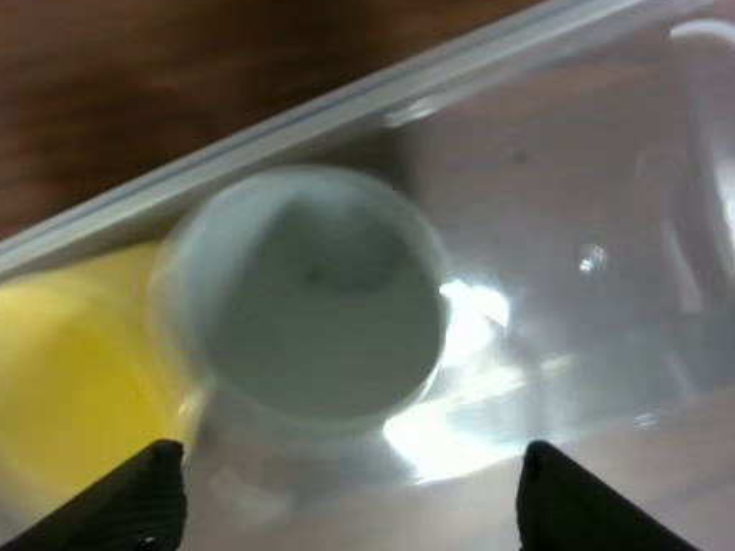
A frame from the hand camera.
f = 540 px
**What's the z-distance of point (189, 106) from the camera? (Unit: cm) Don't use digits.**
Twenty-two centimetres.

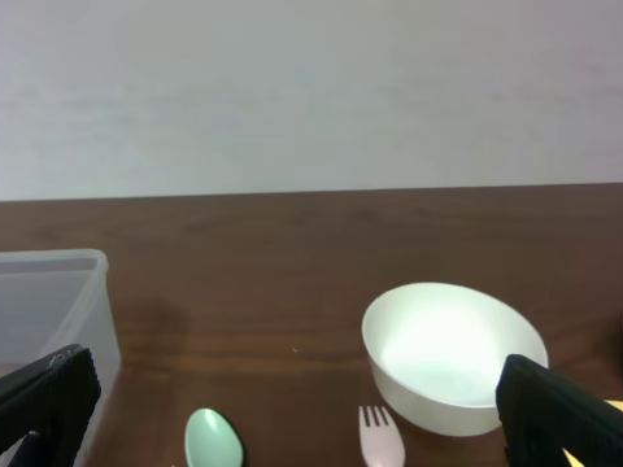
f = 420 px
**What's the z-distance of point (343, 337) from the camera? (Unit: cm) Don't use digits.**
Thirty-six centimetres.

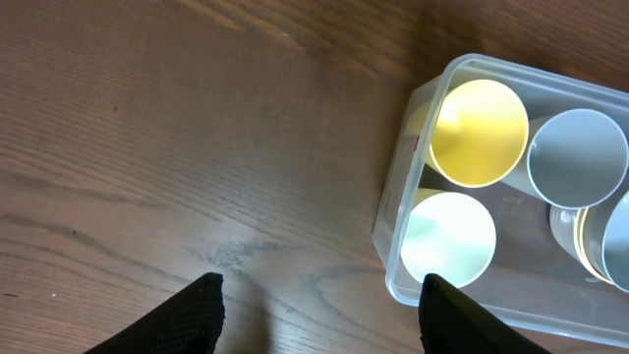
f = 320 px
**What's the z-distance of point (179, 122) from the camera? (Unit: cm) Don't use digits.**
Thirty centimetres.

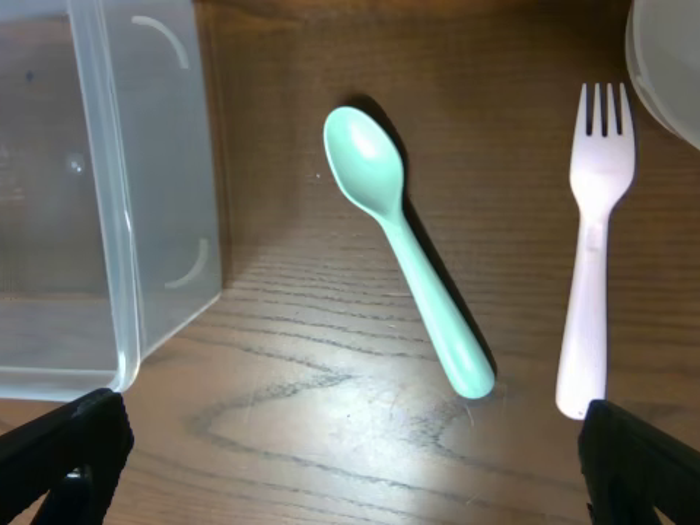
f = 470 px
**What's the z-distance of point (652, 499) from the camera? (Unit: cm) Don't use digits.**
Seven centimetres.

